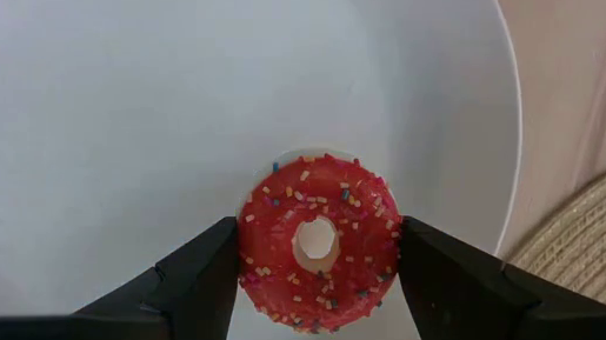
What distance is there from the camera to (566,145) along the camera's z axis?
0.142 metres

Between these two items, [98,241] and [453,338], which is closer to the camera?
[453,338]

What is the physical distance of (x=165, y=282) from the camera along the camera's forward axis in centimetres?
6.6

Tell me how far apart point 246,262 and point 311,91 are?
0.204 feet

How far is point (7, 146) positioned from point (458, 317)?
5.63 inches

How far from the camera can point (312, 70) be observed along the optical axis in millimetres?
132

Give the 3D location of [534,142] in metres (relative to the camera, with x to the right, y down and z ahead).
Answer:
(0.084, -0.010, 0.141)

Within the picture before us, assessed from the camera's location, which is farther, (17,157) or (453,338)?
(17,157)

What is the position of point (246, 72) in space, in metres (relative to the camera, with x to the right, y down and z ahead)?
(-0.019, -0.033, 0.130)

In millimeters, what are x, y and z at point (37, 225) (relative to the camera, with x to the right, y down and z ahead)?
(-90, 19, 125)

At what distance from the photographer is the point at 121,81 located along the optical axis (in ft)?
0.417

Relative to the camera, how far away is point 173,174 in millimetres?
129

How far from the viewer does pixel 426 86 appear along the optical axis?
5.06 inches

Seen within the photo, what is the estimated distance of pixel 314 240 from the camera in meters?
0.119

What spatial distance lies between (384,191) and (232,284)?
0.150 ft

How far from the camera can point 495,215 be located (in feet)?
0.387

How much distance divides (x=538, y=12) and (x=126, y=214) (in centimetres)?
16.3

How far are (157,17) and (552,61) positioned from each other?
141 millimetres

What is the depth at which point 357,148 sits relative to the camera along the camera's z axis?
133mm

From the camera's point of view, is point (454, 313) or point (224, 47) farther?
point (224, 47)

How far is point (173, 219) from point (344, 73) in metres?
0.077
